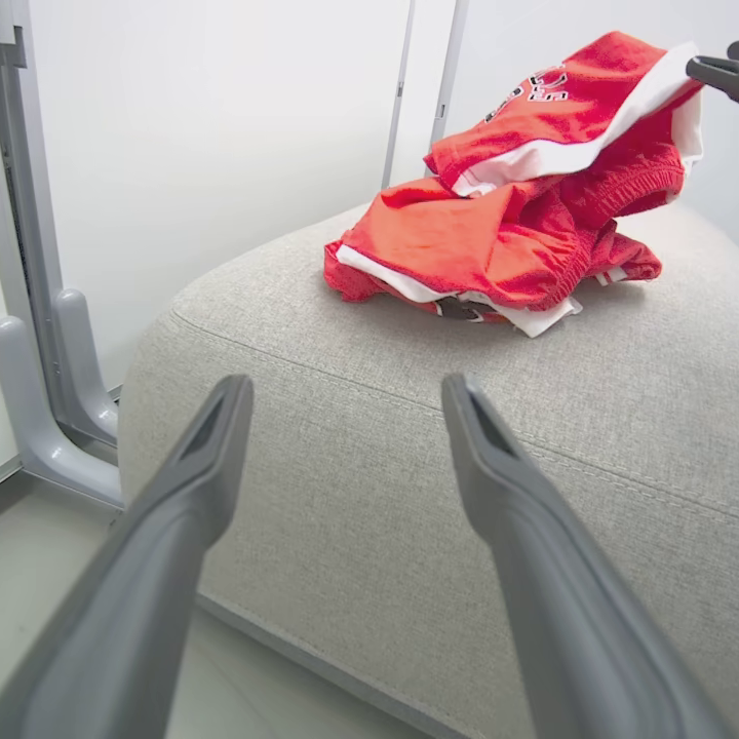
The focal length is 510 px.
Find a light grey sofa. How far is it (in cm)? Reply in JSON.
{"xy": [632, 431], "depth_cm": 26.0}
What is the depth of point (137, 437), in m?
0.37
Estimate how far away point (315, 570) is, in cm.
32.1
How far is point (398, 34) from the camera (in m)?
1.23
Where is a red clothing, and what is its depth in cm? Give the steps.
Position in the image: (518, 226)
Endpoints: (362, 301), (700, 118)
Size in the image = sqrt((700 - 362)**2 + (301 - 118)**2) = 384 px
Physical size ~ 24.7 cm
Depth = focal length * physical size / size in the image = 510 * 24.7 / 384 = 32.8 cm
